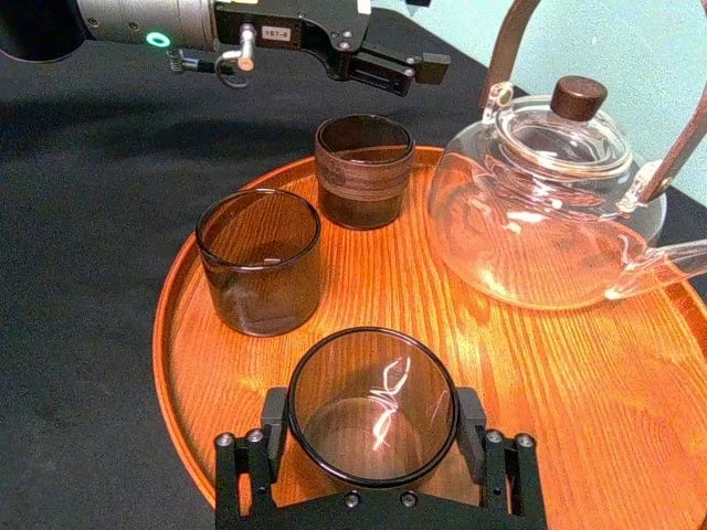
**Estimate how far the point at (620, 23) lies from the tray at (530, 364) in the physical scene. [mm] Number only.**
358

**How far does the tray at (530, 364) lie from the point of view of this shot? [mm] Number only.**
249

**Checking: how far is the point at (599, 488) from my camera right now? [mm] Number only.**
202

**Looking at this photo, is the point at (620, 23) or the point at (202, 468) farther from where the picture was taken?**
point at (620, 23)

